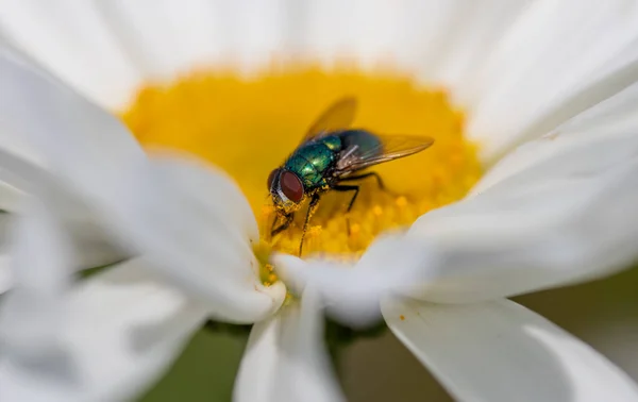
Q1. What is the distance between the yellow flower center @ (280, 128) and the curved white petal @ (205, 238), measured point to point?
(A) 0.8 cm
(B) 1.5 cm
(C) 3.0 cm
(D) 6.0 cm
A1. C

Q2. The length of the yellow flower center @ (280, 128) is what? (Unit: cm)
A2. 2.1 cm

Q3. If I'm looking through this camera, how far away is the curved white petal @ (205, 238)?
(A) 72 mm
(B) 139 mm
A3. A

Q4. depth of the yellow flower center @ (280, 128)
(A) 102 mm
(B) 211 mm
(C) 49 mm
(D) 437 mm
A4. A

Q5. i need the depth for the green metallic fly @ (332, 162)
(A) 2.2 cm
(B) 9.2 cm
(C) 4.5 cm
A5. B

